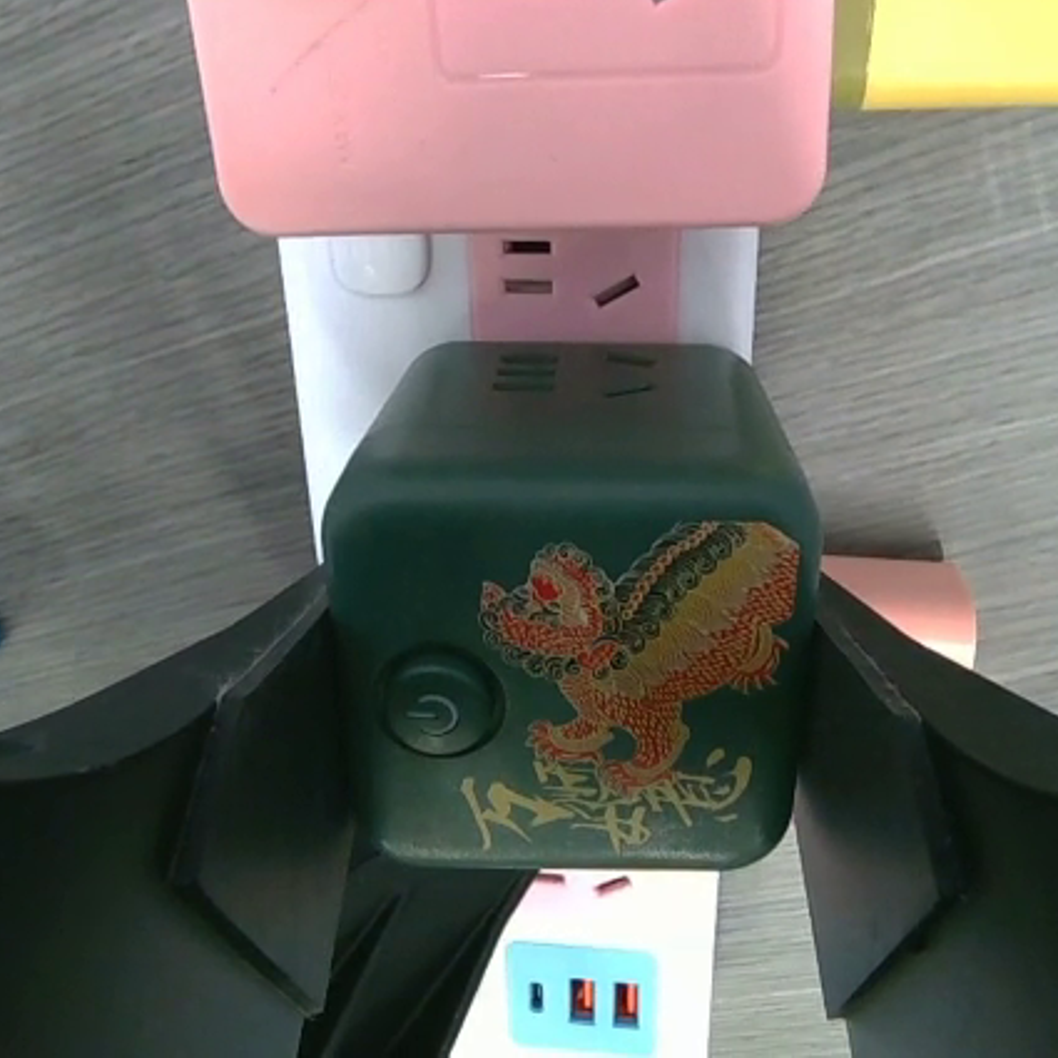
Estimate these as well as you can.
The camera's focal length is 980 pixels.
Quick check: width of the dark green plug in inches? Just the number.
2.1

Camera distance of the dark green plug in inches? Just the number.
4.1

